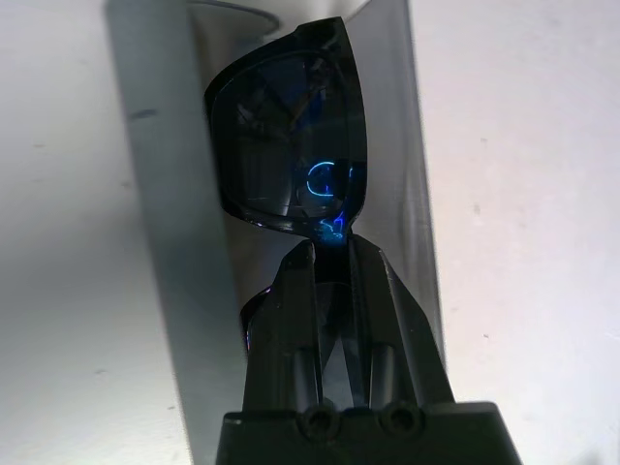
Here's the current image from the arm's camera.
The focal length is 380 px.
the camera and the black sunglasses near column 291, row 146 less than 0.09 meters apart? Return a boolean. false
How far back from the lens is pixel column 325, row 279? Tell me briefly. Looks like 0.12 meters.
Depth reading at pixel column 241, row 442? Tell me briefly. Depth: 0.06 meters.
